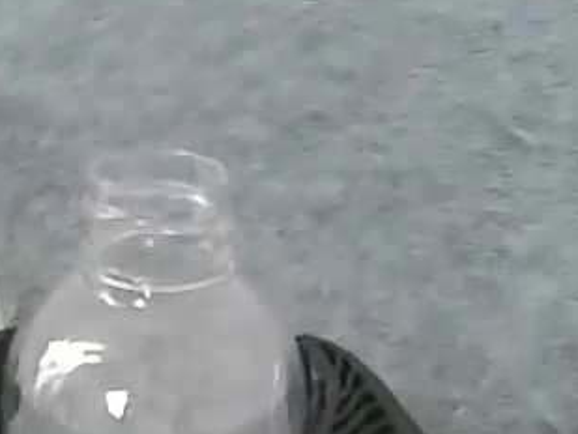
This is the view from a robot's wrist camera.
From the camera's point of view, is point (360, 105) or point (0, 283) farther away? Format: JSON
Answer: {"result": "point (360, 105)"}
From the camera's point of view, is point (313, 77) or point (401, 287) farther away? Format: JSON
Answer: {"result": "point (313, 77)"}
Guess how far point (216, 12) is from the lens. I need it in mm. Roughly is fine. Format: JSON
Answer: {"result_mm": 390}
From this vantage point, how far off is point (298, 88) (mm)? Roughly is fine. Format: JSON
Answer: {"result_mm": 350}
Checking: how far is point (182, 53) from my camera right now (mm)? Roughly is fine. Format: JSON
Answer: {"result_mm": 367}
